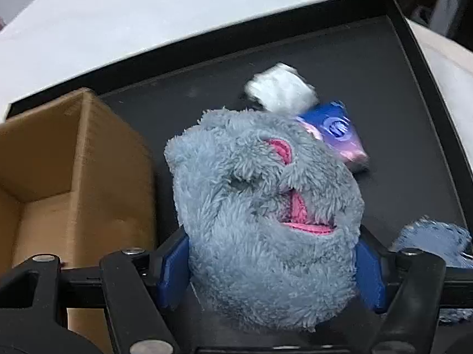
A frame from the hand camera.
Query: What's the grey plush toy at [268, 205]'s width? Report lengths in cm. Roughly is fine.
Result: Approx. 6 cm.
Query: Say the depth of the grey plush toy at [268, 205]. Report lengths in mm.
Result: Approx. 131 mm.
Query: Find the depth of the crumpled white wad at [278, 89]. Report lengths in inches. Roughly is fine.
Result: Approx. 11 in.
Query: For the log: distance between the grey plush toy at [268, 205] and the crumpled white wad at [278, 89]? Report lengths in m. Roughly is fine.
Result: Approx. 0.16 m.
